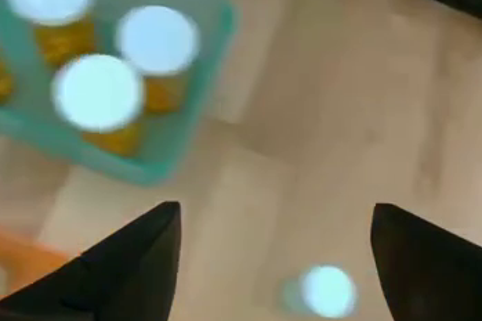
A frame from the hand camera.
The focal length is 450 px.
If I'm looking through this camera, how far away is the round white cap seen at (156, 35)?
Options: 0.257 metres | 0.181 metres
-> 0.257 metres
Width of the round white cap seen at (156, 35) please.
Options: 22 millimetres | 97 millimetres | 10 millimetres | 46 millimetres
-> 46 millimetres
